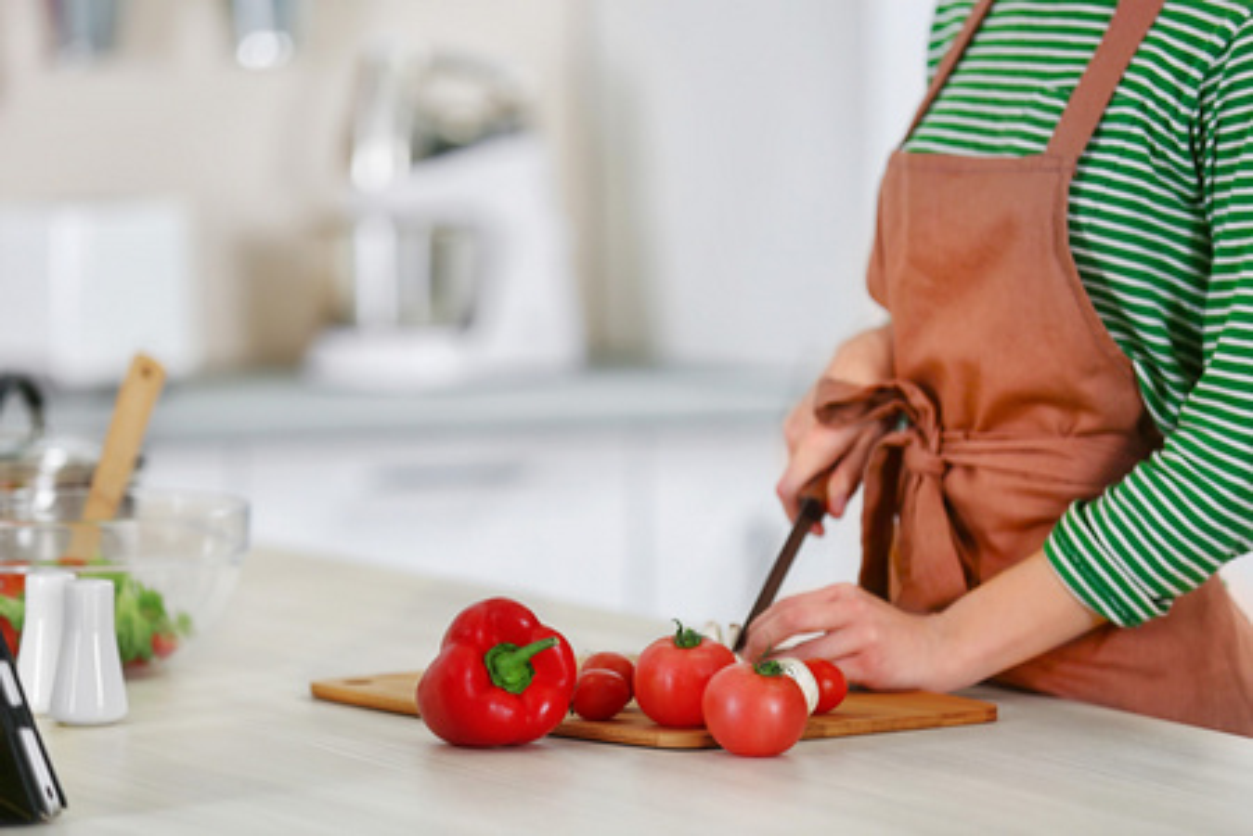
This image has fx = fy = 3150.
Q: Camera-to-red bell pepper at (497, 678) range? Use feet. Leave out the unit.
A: 5.5
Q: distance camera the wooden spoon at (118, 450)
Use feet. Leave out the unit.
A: 6.5
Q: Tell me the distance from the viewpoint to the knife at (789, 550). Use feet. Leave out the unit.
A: 6.2
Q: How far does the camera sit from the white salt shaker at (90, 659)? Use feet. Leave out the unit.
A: 5.8
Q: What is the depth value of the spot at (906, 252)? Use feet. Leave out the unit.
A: 6.5
